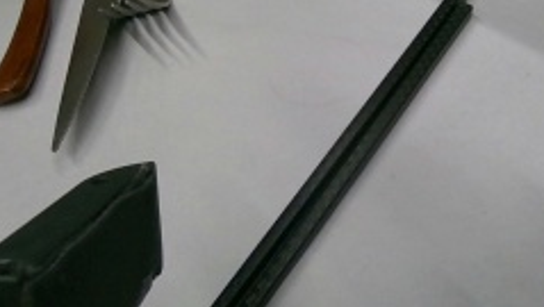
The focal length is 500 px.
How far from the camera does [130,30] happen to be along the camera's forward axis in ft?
0.737

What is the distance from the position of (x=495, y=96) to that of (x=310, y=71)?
0.221 ft

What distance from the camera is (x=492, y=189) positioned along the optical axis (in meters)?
0.140

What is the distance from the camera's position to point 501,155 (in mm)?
146

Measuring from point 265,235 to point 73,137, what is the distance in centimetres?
8.8

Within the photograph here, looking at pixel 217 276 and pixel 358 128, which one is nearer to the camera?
pixel 217 276

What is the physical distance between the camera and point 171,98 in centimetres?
19.1

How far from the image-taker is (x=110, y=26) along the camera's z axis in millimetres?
230

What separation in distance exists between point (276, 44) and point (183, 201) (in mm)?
77

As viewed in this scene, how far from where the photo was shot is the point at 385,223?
140mm

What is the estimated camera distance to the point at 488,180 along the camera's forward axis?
0.142 m

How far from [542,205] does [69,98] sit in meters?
0.164

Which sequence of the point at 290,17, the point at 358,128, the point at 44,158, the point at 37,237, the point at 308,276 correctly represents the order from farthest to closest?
the point at 290,17 → the point at 44,158 → the point at 358,128 → the point at 308,276 → the point at 37,237

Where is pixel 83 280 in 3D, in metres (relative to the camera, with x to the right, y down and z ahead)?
(-0.023, 0.016, 0.064)

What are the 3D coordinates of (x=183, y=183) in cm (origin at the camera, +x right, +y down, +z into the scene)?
(-2.8, 1.0, 16.5)

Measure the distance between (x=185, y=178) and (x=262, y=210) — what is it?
3.0cm

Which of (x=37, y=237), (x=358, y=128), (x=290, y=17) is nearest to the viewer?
(x=37, y=237)

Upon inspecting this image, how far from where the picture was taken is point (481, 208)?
0.137 meters

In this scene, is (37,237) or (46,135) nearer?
(37,237)

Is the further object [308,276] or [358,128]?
[358,128]

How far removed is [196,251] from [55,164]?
0.221ft

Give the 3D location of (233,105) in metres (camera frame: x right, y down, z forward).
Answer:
(-0.013, -0.017, 0.183)

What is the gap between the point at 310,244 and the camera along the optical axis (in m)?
0.142
